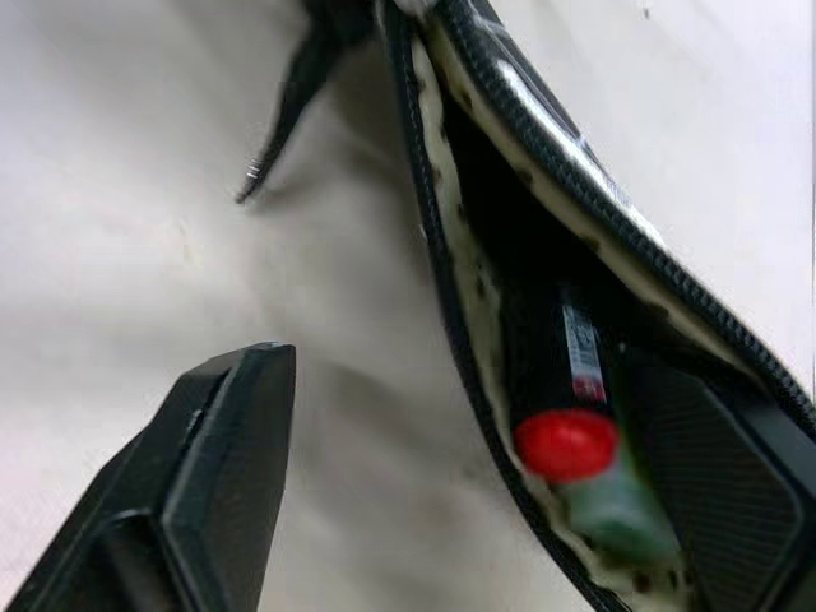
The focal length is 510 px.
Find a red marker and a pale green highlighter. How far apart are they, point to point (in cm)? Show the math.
Red marker: at (561, 422), depth ~ 8.4 cm
Pale green highlighter: at (613, 511), depth ~ 8.7 cm
Difference across the image ~ 1.9 cm
Depth difference = 8.7 - 8.4 = 0.3 cm
Straight-line distance = sqrt(difference across the image**2 + depth difference**2) = sqrt(1.9**2 + 0.3**2) = 1.9 cm
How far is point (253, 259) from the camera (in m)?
0.132
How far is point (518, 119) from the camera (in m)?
0.076
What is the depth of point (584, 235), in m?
0.078
